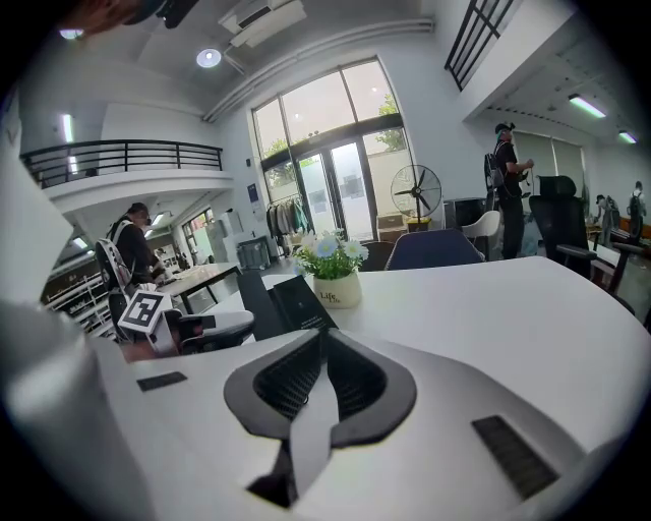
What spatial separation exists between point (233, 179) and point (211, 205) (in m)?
1.486

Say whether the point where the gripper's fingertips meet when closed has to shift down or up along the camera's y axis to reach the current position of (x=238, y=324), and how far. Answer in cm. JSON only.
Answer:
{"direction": "down", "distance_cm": 4.2}

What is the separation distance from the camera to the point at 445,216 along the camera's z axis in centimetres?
210.8

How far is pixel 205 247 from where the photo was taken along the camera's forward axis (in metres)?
4.984

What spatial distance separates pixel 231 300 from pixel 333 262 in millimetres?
464

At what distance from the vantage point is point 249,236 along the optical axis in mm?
4163

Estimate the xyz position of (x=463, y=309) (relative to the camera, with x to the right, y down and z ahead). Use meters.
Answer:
(0.280, 0.110, 0.242)

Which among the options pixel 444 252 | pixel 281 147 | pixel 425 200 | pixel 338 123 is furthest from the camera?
pixel 281 147

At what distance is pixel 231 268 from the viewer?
1196mm

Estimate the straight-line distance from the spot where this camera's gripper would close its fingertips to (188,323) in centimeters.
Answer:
19.1

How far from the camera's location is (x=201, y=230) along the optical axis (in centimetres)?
483.6

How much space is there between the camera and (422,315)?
0.268 metres

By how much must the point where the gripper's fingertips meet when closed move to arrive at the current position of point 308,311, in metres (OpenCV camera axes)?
(-0.023, 0.045, 0.154)

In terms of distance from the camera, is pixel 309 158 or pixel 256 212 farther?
pixel 256 212

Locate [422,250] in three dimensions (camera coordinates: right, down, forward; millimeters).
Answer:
(396, -20, 569)

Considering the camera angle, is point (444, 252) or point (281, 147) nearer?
point (444, 252)

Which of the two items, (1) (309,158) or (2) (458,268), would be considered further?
(1) (309,158)

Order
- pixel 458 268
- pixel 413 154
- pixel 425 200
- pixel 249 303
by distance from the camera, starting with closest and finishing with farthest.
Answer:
pixel 249 303
pixel 458 268
pixel 425 200
pixel 413 154

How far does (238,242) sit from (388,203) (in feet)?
13.137

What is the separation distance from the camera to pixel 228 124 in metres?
3.269

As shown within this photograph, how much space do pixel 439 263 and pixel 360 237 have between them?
3.027 metres

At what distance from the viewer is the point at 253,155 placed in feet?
10.938

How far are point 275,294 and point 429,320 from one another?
0.308 metres

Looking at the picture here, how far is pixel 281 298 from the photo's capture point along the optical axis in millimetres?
282

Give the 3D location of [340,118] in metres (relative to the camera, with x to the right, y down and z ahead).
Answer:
(0.316, -3.005, 2.701)

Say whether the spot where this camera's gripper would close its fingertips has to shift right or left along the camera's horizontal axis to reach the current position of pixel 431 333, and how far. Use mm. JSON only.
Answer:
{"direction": "right", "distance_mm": 193}

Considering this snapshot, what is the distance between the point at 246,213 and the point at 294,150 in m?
2.114
